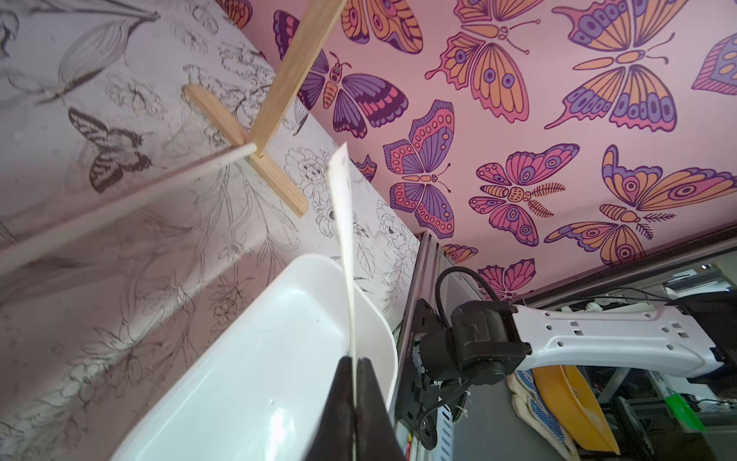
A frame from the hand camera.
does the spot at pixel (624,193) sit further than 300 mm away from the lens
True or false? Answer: True
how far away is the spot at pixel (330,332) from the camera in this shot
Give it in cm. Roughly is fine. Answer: It's roughly 33 cm from the lens.
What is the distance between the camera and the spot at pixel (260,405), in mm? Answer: Estimated at 239 mm.
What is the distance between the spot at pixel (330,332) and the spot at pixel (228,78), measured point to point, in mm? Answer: Roughly 414 mm in a straight line.
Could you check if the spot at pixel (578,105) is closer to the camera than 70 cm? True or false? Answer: True
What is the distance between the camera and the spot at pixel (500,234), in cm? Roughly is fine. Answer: Close to 58 cm.
